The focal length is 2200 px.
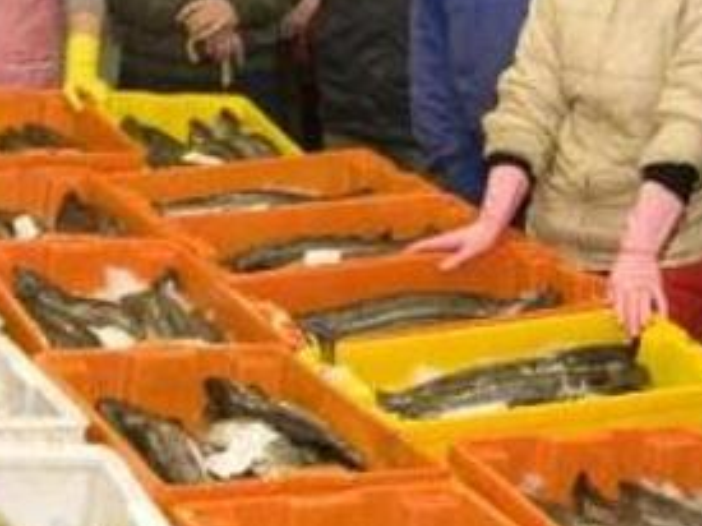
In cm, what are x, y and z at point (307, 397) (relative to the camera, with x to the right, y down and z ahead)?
(-8, 25, 413)

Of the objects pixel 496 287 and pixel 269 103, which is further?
pixel 269 103

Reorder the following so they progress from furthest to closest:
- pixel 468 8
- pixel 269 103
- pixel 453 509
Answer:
pixel 269 103, pixel 468 8, pixel 453 509

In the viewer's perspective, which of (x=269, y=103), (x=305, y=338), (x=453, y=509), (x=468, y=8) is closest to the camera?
(x=453, y=509)

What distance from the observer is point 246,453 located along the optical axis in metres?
3.88

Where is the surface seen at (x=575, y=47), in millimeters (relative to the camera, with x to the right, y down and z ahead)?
(497, -477, 4878)

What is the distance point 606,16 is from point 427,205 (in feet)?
2.25

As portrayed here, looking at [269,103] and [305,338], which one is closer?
[305,338]

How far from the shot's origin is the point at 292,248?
16.6 feet

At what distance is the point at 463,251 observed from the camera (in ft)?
15.8

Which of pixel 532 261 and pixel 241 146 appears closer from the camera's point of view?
pixel 532 261

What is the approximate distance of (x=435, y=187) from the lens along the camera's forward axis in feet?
18.1

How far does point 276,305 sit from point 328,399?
0.70 metres

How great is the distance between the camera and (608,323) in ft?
14.7

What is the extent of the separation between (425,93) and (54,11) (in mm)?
1335

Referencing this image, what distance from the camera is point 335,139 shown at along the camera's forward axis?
6.59 meters

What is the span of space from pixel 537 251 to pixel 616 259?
18 cm

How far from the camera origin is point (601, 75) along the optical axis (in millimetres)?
4838

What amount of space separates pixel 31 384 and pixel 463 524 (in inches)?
32.1

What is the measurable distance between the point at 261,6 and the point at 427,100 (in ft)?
3.22

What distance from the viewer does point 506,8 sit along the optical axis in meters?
5.41

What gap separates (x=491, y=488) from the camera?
3.63 meters

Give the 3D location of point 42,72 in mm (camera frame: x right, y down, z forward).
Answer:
(-906, -558, 6465)
